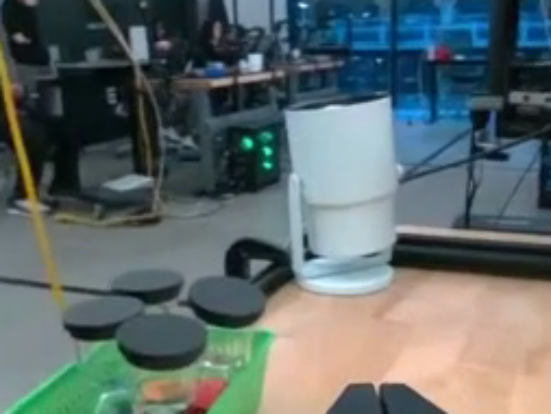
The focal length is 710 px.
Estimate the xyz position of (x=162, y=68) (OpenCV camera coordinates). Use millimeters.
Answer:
(-707, -856, 4592)

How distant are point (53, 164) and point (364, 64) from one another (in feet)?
7.605

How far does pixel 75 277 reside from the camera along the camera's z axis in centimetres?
314.9

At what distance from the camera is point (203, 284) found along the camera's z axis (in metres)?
0.418

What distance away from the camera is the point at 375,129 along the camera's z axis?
67.5cm

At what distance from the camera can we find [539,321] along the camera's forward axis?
0.613 meters

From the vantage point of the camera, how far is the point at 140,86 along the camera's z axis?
14.305ft

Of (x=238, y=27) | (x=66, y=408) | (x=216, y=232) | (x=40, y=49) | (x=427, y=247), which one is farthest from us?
(x=238, y=27)

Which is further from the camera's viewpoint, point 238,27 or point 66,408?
point 238,27

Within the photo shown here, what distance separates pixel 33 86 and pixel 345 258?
155.24 inches

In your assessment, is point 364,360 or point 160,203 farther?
point 160,203

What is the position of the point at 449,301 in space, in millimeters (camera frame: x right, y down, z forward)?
(168, 92, 670)

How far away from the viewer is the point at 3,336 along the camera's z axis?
104.32 inches

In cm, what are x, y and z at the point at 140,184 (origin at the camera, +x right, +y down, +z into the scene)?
(-79.8, -12.6, 427.3)

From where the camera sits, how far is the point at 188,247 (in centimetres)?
351.8

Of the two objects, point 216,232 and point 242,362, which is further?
point 216,232

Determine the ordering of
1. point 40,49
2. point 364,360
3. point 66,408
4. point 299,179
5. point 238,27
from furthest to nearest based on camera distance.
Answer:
1. point 238,27
2. point 40,49
3. point 299,179
4. point 364,360
5. point 66,408

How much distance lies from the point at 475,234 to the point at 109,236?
3.127 meters

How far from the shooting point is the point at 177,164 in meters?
4.987

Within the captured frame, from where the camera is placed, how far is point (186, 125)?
4909 millimetres

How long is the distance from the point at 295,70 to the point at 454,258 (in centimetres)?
449.6

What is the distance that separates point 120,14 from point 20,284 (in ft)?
6.528

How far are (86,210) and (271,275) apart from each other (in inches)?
147.16
